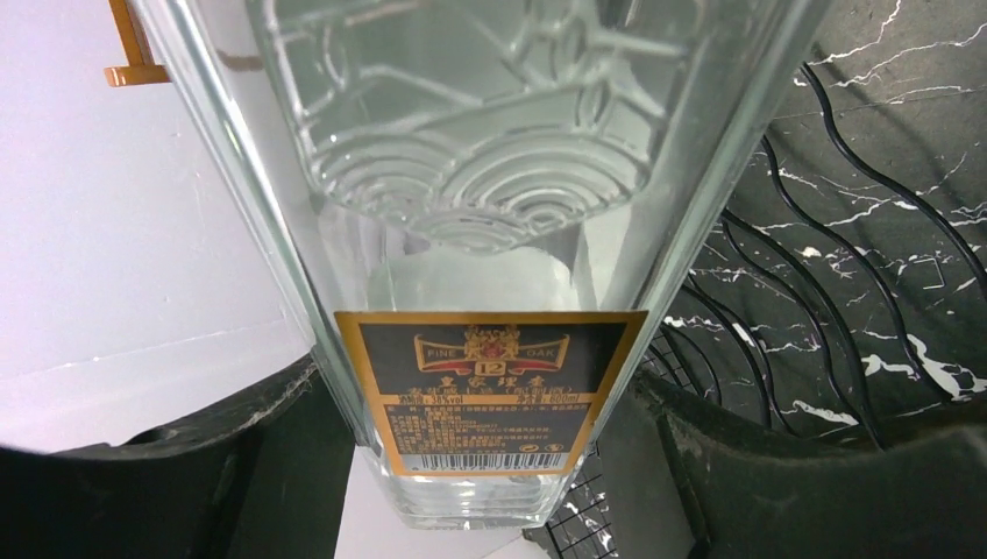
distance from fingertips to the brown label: 64 millimetres.
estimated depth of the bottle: 53 millimetres.
